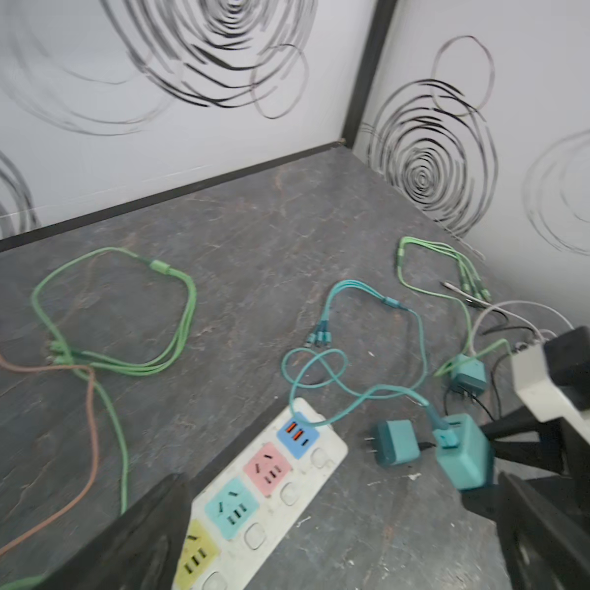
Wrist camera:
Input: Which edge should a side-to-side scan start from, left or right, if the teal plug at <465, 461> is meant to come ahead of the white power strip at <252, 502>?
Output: right
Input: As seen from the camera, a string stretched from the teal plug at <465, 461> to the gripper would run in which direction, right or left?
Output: left
